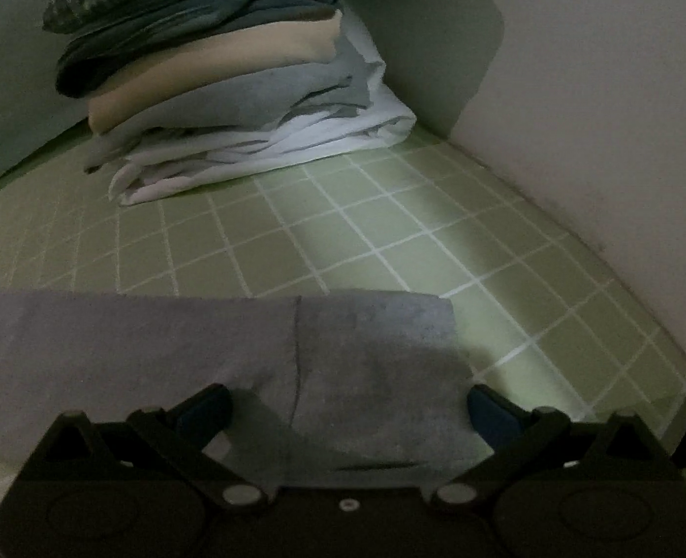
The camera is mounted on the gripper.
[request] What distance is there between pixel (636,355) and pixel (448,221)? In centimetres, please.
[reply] Roughly 14.4 centimetres
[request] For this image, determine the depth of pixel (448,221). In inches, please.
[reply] Roughly 8.9 inches
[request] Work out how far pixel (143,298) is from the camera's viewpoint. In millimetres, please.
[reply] Roughly 189 millimetres
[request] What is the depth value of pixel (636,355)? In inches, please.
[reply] Roughly 6.0 inches
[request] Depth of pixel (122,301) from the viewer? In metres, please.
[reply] Roughly 0.188 metres
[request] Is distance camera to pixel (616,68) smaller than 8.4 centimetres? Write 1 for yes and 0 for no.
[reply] 0
